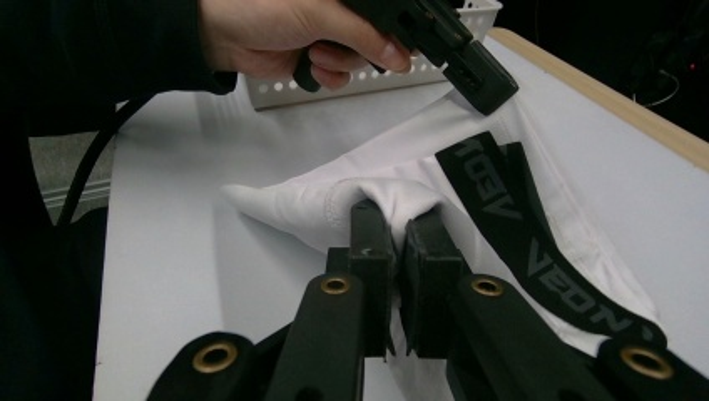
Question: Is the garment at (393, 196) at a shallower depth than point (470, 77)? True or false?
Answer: true

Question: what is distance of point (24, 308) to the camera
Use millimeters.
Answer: 224

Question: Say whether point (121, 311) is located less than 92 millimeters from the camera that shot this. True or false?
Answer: false

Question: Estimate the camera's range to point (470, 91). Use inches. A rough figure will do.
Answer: 9

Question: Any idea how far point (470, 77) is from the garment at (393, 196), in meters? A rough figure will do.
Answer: 0.15

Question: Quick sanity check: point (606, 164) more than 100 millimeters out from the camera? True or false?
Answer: true

